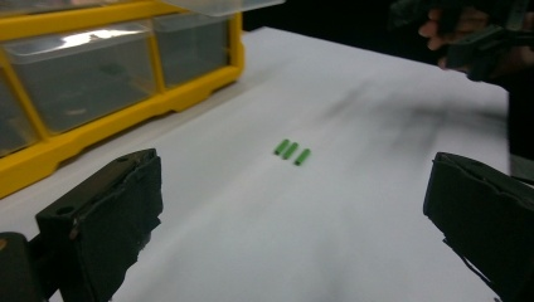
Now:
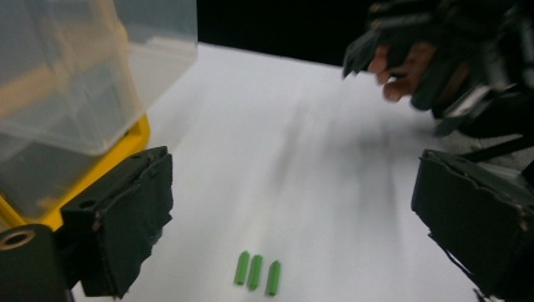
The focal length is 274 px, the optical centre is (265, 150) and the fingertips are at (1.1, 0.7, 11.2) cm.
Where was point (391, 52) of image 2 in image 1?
[442, 17]
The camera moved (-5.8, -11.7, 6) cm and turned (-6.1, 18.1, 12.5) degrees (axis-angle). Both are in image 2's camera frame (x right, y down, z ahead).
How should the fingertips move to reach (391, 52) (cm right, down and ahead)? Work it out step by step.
Match in image 1: (442, 17)
Lens distortion: small
With the camera's turn undone = (442, 17) rotated by (6.1, -18.1, -12.5) degrees = (312, -26)
Shift in x = 312 - 391 = -79 px
Pixels from centre = 312 - 265 = 47 px
Depth = (focal length × move right - pixels from centre × move ahead) / shift = (274 × (-5.8) - 47 × 6) / (-79) = (-1589.2 - 282) / (-79) = -1871.2 / (-79) = 23.7 cm
Right of the camera ≈ 11.0 cm
Down from the camera ≈ -8.6 cm
Offset = (right, down, depth) - fingertips = (11.0, -8.6, 23.7) - (1.1, 0.7, 11.2) = (9.9, -9.3, 12.5) cm
If I closed now, would that point be between the fingertips? no
